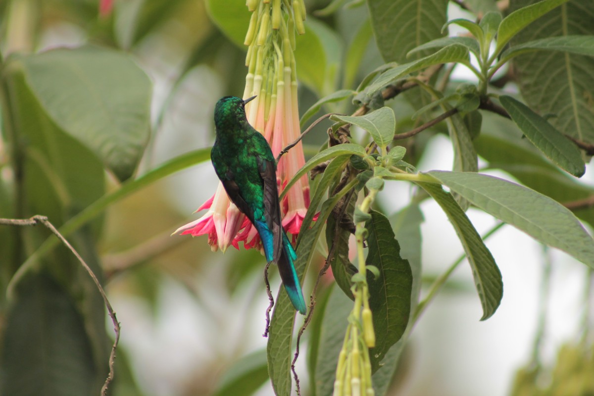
how long the green iridescent hummingbird at (255, 187) in real life
A rough figure will do. Don't use digits. Answer: one hundred twenty-five millimetres
What's the z-distance of the green leaf at (386, 286) from the camera? A rough figure will do. Don't use digits. Answer: four hundred eighty-two millimetres
